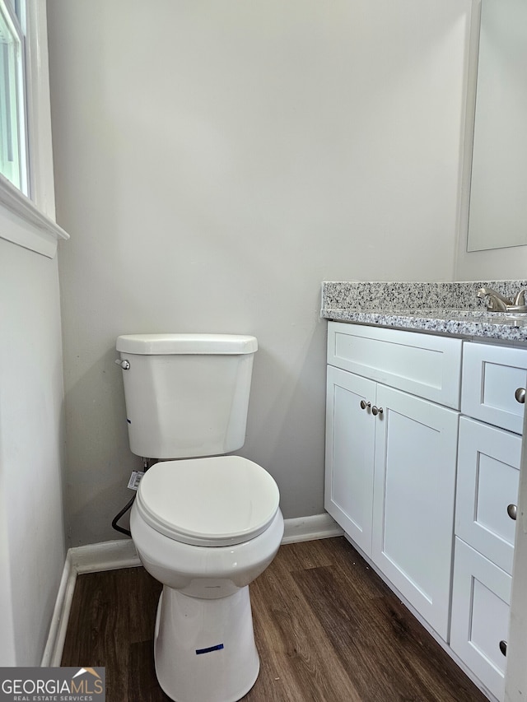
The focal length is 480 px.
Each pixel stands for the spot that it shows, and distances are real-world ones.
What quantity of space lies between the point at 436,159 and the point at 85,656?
1961mm

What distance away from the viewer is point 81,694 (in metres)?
0.88

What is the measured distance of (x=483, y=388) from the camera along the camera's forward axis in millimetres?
1022

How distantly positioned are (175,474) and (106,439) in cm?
43

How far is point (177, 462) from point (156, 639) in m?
0.45

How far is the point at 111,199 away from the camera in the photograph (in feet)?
4.92

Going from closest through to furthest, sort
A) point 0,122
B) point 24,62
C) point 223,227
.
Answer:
point 0,122 < point 24,62 < point 223,227

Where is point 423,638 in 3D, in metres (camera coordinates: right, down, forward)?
(0.43, 0.78, 1.30)

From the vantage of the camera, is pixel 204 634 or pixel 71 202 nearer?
pixel 204 634

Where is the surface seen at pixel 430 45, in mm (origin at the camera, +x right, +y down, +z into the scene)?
(608, -1115, 1743)

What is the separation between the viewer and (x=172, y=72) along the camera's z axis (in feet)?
4.96

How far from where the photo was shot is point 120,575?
158cm

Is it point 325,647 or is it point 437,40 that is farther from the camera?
point 437,40

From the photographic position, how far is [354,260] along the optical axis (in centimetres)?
177

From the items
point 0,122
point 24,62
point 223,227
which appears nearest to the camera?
point 0,122

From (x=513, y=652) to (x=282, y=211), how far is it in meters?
1.45

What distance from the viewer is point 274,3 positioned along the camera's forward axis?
1576 mm

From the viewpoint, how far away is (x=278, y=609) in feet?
4.65

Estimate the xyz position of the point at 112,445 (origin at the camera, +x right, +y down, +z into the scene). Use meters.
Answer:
(-0.50, 0.31, 1.58)

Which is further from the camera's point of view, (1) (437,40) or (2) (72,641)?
(1) (437,40)

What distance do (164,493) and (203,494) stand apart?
0.09 metres

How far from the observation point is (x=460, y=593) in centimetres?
109

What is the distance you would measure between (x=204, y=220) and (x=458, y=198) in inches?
39.4
